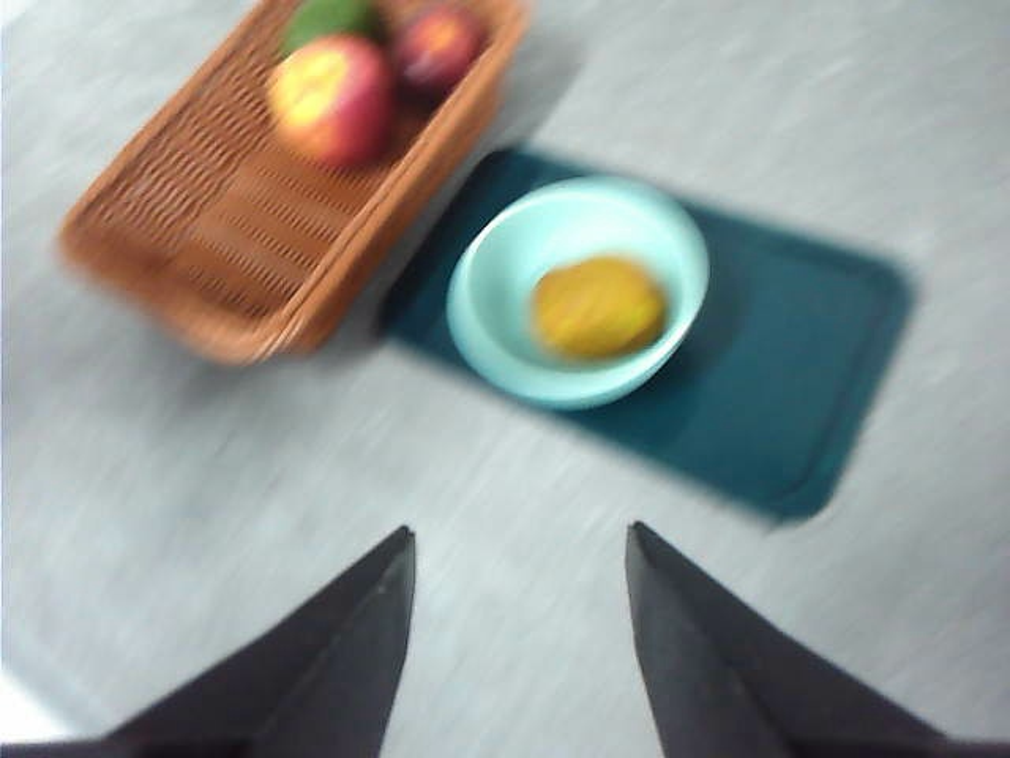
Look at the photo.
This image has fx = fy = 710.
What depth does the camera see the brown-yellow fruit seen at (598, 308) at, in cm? 35 cm, roughly.
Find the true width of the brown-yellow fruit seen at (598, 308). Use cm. Approximately 7 cm.
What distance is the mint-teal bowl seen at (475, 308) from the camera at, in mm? Somewhere near 366 mm.
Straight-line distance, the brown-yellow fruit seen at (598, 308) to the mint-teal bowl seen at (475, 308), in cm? Close to 6 cm.
